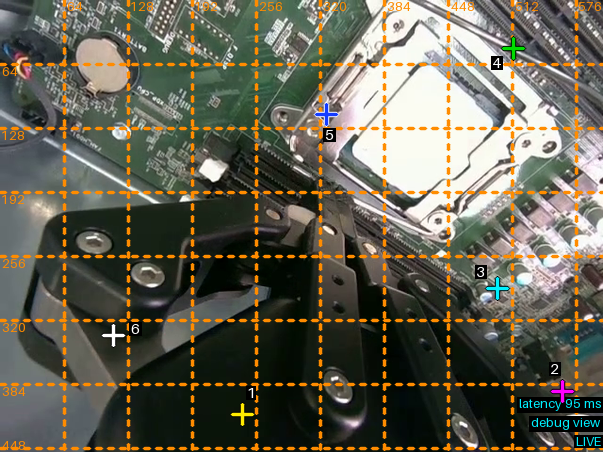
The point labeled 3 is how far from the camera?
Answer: 193 mm
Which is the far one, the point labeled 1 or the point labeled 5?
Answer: the point labeled 5
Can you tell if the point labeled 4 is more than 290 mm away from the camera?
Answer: no
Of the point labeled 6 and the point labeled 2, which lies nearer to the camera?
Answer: the point labeled 6
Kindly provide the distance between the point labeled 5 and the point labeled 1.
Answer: 114 mm
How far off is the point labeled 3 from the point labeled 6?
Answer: 186 mm
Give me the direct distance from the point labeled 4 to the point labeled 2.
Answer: 181 mm
